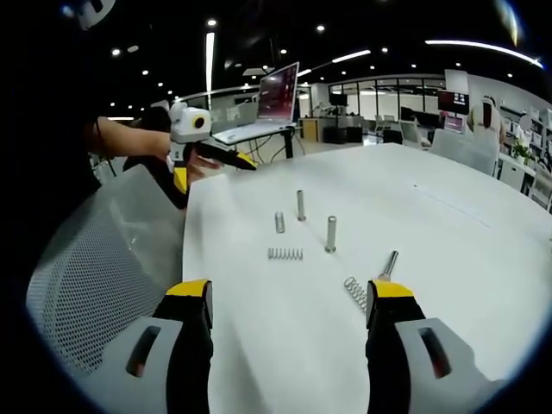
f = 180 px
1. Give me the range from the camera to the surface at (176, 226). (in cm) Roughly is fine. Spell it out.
thirty-five centimetres
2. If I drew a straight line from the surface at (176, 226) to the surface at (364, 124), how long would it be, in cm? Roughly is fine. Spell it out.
five hundred sixty-four centimetres
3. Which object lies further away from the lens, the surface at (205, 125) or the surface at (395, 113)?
the surface at (395, 113)
